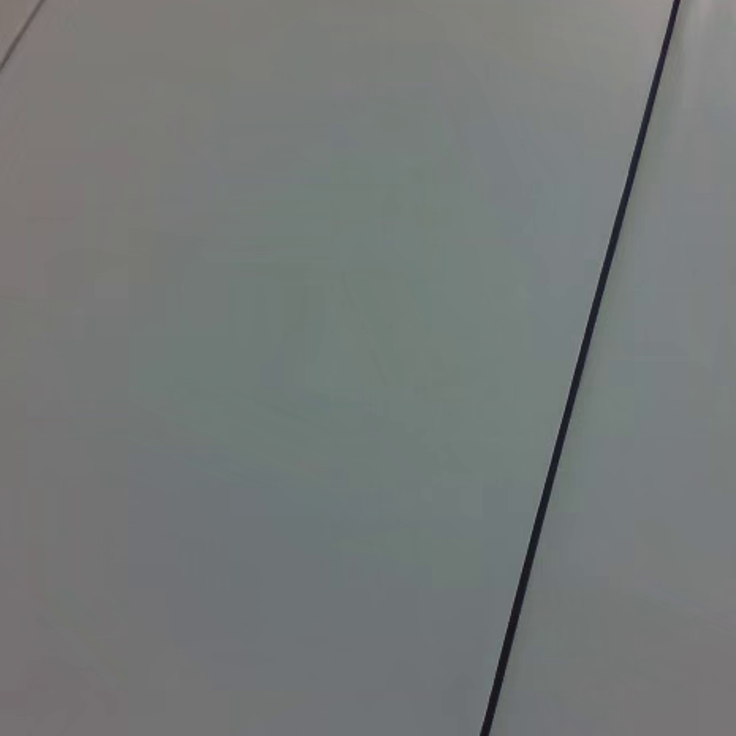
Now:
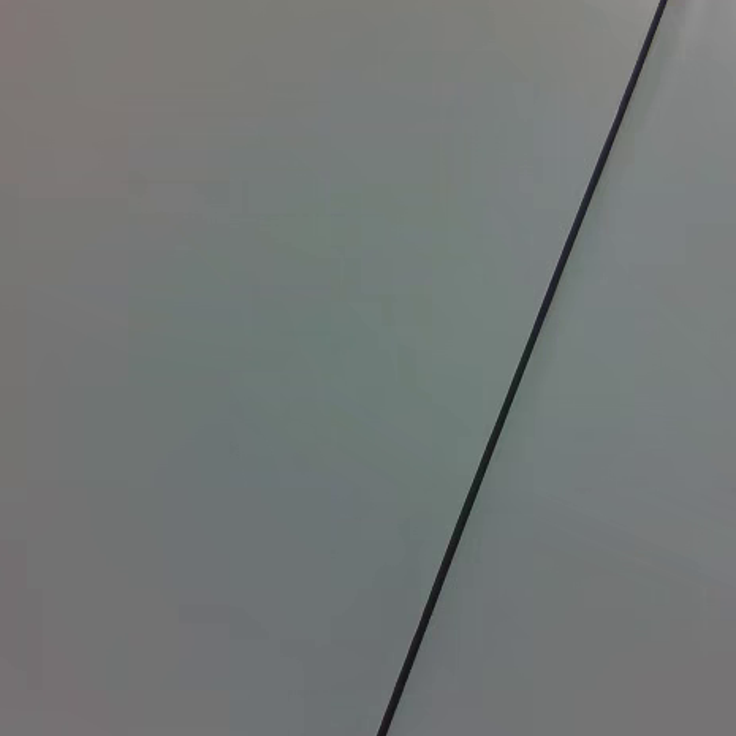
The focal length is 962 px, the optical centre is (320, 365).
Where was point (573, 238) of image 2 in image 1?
[596, 307]
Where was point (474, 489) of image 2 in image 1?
[526, 570]
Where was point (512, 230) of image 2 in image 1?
[534, 305]
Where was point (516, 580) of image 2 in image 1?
[579, 660]
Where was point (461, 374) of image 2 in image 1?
[500, 454]
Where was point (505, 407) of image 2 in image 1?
[548, 483]
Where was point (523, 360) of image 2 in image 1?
[560, 434]
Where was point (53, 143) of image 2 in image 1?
[81, 263]
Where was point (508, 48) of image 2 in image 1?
[511, 127]
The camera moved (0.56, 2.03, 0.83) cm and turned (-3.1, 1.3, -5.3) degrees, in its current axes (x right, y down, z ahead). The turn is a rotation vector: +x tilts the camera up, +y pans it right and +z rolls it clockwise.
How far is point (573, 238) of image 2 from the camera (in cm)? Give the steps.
In image 1: (596, 307)
Lens distortion: small
With the camera's turn undone = (596, 307) rotated by (3.1, -1.3, 5.3) degrees = (580, 280)
Shift in y = 280 − 238 = 42 px
Pixels from centre = 280 − 365 = -85 px
Depth = (focal length × move down − pixels from centre × move ahead) ÷ shift = (962 × 2.03 − (-85) × 0.83) ÷ 42 = (1952.86 − (-70.55)) ÷ 42 = 2023.41 ÷ 42 = 48.2 cm
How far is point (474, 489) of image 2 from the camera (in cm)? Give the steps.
In image 1: (526, 570)
Lens distortion: small
With the camera's turn undone = (526, 570) rotated by (3.1, -1.3, 5.3) degrees = (484, 532)
Shift in y = 532 − 489 = 43 px
Pixels from centre = 532 − 365 = 167 px
Depth = (focal length × move down − pixels from centre × move ahead) ÷ shift = (962 × 2.03 − 167 × 0.83) ÷ 43 = (1952.86 − 138.61) ÷ 43 = 1814.25 ÷ 43 = 42.2 cm
